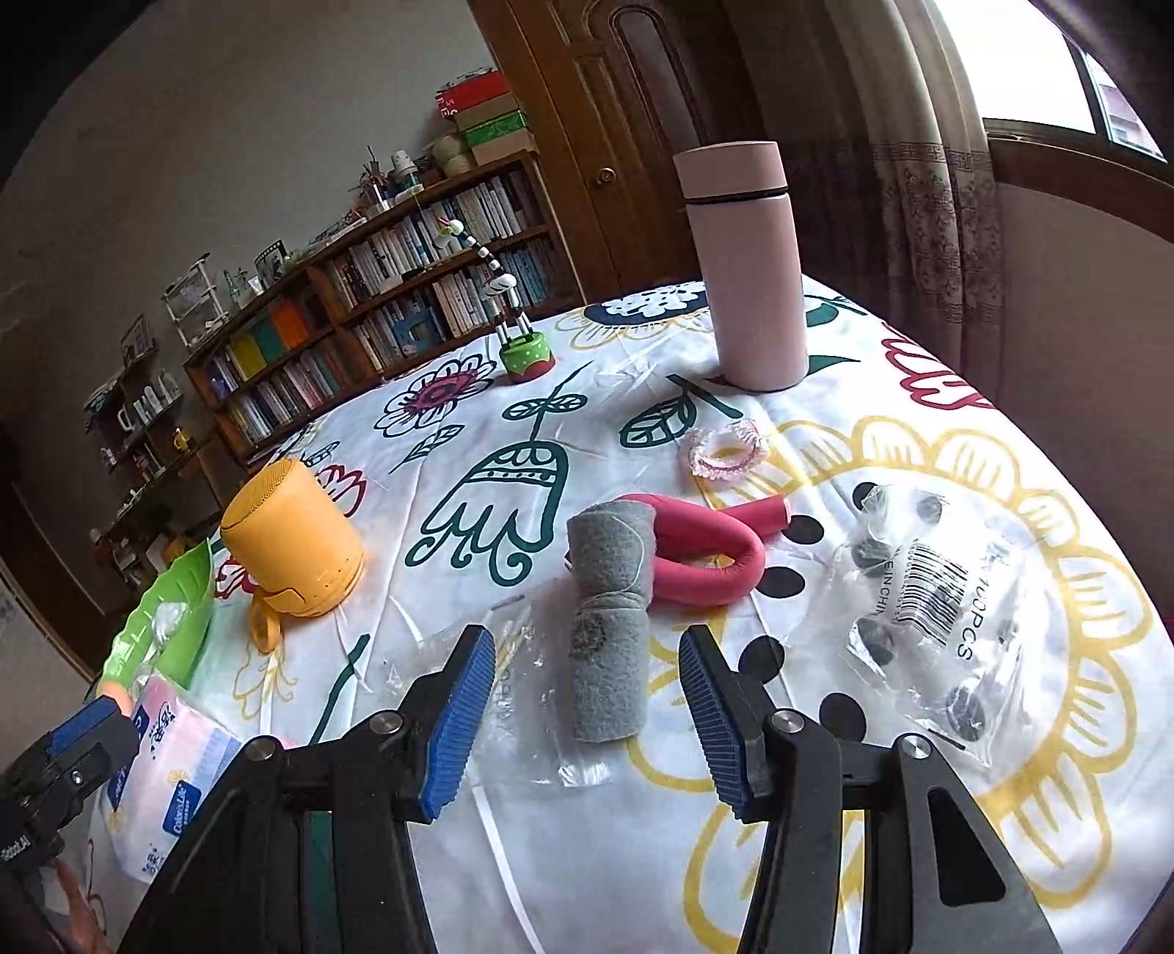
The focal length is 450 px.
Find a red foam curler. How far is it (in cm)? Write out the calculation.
Position in the image: (705, 551)
Endpoints: (703, 607), (704, 506)
Apparent size = √((704 - 703)² + (607 - 506)²) = 101 px
Real size ≈ 3.9 cm
Distance from the camera = focal length · real size / apparent size = 450 · 3.9 / 101 = 17.4 cm
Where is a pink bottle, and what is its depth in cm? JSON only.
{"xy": [749, 272], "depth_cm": 22.0}
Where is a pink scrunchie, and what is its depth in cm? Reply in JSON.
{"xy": [723, 448], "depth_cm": 22.6}
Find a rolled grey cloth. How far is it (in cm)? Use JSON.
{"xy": [610, 624], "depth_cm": 14.8}
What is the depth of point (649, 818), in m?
0.12
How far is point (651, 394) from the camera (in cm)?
30.3
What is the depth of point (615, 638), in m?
0.14
